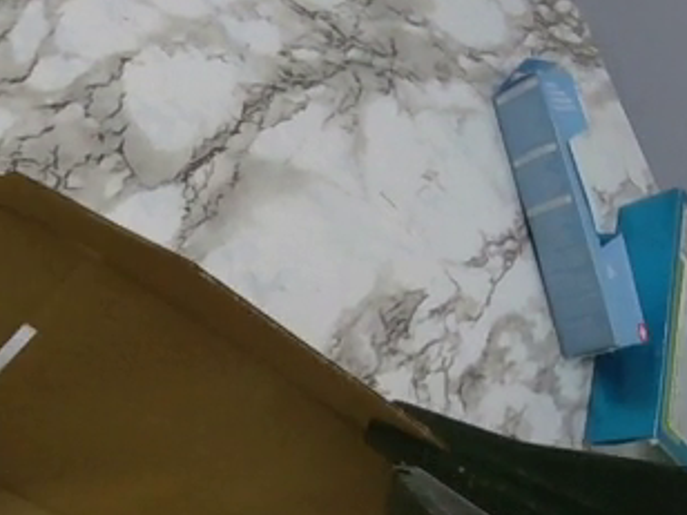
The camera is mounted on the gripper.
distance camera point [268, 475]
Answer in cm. 25.8 cm
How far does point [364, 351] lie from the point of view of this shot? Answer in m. 0.396 m
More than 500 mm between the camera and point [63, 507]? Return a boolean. false
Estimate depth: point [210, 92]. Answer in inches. 14.8 in
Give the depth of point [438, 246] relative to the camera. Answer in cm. 45.8 cm
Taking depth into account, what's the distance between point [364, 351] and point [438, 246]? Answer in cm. 8.6 cm
